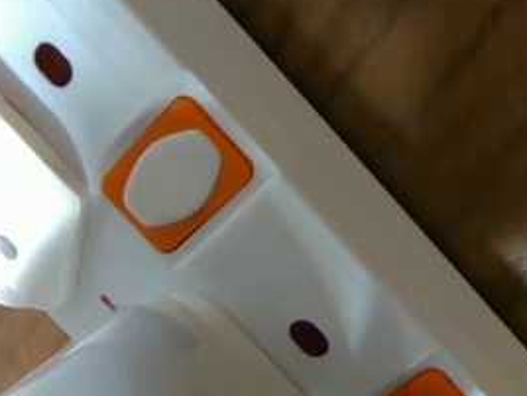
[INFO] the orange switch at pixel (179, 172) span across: 0.6 in
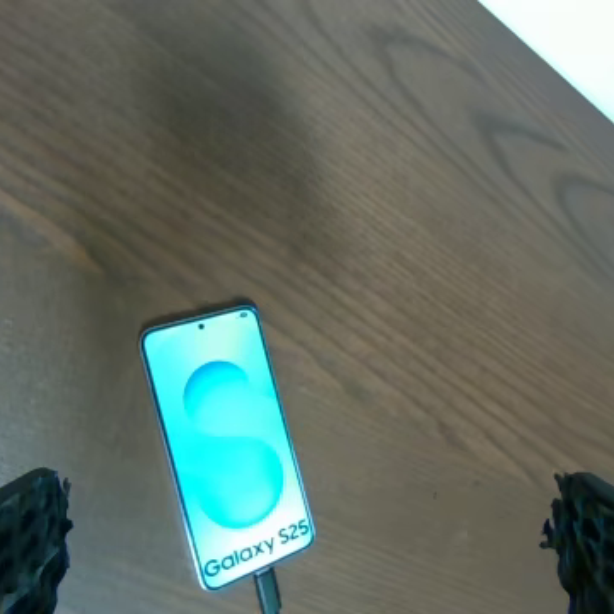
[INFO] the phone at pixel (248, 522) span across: 2.7 in
